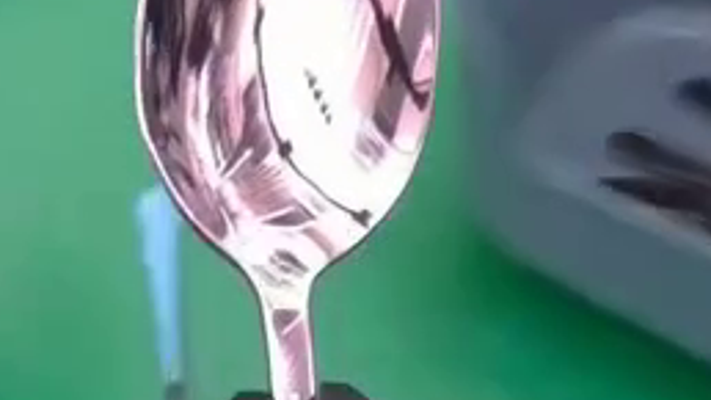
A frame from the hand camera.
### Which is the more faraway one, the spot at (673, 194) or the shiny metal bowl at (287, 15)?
spot at (673, 194)

